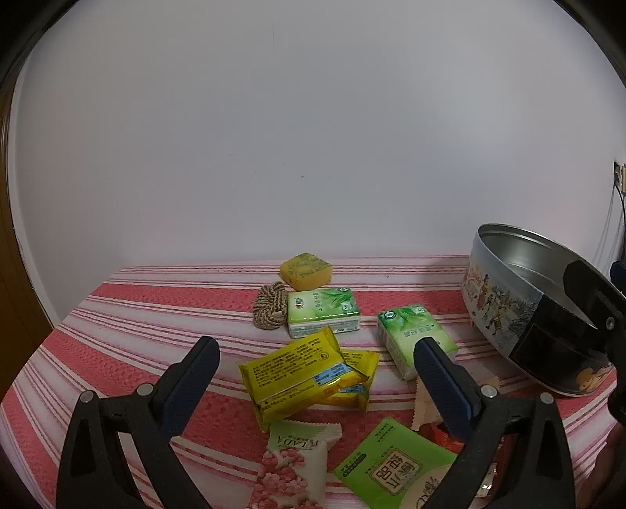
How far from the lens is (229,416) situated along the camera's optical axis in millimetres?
154

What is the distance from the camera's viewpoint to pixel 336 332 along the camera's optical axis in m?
0.232

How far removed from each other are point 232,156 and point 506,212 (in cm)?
43.9

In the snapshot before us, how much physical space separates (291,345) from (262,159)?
272mm

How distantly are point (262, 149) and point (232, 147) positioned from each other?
0.166 feet

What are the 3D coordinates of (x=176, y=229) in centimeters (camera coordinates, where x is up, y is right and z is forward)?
(7.8, -25.8, 40.4)

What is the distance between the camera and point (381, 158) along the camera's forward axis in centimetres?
29.2

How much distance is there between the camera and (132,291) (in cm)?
33.9

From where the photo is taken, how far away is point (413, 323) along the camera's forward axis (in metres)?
0.196

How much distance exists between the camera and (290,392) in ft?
0.466

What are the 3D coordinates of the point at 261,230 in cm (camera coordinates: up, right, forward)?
(6.4, -8.1, 37.8)

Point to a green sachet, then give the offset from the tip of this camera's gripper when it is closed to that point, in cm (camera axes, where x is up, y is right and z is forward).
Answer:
[395, 466], offset (-6.2, 4.2, -4.8)

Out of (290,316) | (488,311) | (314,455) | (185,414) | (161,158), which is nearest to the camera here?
(185,414)

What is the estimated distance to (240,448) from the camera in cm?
13.0

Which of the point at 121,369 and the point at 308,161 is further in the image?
the point at 308,161

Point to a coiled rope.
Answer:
(269,311)

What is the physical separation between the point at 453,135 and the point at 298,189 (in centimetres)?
24.2

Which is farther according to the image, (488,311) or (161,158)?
(161,158)

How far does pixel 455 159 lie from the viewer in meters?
0.264

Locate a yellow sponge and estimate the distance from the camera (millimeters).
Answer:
(306,271), 316 millimeters

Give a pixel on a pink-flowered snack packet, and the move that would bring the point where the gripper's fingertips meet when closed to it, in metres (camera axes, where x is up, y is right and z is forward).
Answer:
[292, 466], offset (-0.080, -0.011, -0.026)
